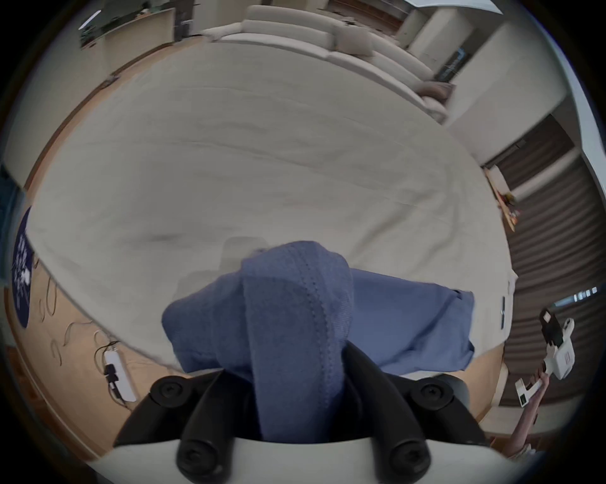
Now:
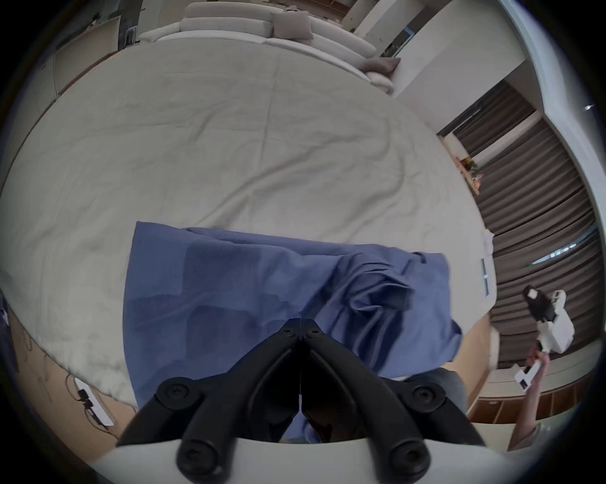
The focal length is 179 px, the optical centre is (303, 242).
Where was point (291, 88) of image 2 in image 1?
[379, 136]
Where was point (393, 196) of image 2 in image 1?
[447, 245]
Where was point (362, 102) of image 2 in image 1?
[427, 148]
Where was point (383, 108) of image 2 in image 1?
[442, 152]
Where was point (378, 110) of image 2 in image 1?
[439, 156]
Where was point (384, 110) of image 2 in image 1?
[443, 154]
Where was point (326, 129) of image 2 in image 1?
[408, 185]
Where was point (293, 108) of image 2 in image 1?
[385, 162]
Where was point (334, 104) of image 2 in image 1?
[410, 154]
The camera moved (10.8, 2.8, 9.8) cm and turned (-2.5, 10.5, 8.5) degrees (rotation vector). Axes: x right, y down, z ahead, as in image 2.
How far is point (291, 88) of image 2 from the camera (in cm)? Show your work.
Same point in image 1: (379, 136)
Lens distortion: too large to triangulate
Depth by eye ≈ 29.6 cm
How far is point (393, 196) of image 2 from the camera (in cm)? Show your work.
Same point in image 1: (447, 245)
Lens distortion: too large to triangulate
Depth by eye ≈ 28.5 cm
